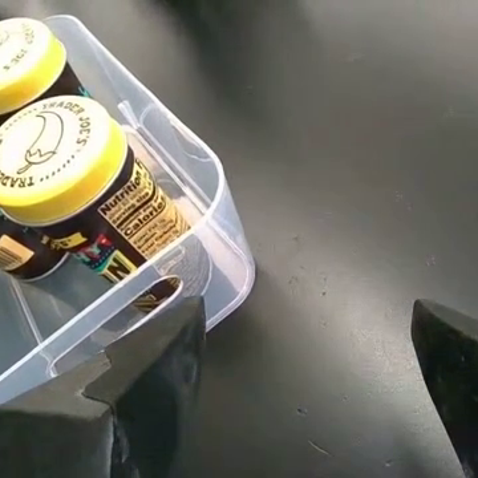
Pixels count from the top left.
Relative to the gripper, where exactly is the lid @ <4, 67>: left/right, above/below, ahead/behind? In cm, please. About 12.1 centimetres left, 6.2 centimetres up and 9.4 centimetres forward.
Relative to the gripper, where exactly is the yellow-lidded jar @ <67, 178>: left/right, above/below, ahead/behind? In cm, please. About 7.7 centimetres left, 2.6 centimetres up and 4.1 centimetres forward.
